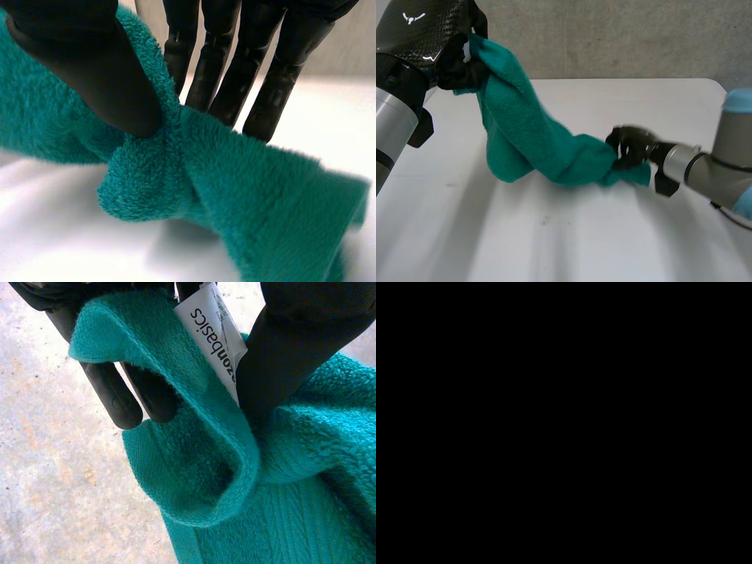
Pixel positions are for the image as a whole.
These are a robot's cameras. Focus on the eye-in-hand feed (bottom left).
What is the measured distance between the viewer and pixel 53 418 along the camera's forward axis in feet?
2.197

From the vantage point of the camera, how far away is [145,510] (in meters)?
0.686

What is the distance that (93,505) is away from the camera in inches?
25.71

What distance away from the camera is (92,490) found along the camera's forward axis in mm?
660

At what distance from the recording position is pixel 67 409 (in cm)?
68.4

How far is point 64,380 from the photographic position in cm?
69.8

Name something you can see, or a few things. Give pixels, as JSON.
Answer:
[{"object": "label", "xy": [215, 326]}]

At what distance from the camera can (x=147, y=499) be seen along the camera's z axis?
0.694m

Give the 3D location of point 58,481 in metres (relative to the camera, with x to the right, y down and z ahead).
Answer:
(-0.366, 0.158, 0.641)

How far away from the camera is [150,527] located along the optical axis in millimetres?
680

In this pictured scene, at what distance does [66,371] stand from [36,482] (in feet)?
1.103

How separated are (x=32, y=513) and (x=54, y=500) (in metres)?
0.059

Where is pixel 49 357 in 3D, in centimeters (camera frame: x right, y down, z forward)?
(-42.5, -20.7, 69.9)

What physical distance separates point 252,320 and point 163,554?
0.909 meters

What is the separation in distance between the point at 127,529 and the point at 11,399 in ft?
1.641
